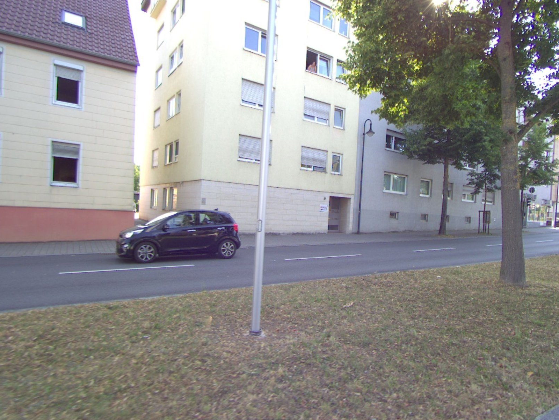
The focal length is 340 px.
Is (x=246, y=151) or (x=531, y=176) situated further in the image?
(x=531, y=176)

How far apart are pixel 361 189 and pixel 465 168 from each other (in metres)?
13.4

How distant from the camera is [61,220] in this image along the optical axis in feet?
42.9

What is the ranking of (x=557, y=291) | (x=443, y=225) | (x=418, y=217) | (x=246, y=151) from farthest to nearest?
(x=418, y=217) → (x=443, y=225) → (x=246, y=151) → (x=557, y=291)

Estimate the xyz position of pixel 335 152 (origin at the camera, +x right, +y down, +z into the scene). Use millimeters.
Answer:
(3401, -3326, 20651)

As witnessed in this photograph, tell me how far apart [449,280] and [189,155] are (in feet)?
44.5

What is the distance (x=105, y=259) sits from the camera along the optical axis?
9515 millimetres

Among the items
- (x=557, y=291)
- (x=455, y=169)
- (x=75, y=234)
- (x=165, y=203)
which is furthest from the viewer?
(x=455, y=169)

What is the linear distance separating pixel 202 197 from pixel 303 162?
652 cm

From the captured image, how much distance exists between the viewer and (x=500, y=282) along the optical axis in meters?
6.41

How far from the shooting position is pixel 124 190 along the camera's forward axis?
14229 mm

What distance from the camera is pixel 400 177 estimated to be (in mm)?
24774

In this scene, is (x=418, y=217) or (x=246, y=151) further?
(x=418, y=217)

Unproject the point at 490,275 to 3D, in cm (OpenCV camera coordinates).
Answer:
(432, 129, 694)

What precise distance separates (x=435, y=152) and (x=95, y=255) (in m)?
20.0

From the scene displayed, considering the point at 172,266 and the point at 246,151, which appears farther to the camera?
the point at 246,151

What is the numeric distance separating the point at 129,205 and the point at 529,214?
4197 centimetres

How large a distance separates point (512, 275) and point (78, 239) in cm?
1359

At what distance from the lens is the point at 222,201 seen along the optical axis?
16687mm

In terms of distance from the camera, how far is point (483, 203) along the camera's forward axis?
104 feet

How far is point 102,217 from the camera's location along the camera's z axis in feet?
45.2

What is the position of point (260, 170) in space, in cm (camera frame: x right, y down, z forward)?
(-21, -42, 380)

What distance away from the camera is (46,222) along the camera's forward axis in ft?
42.1
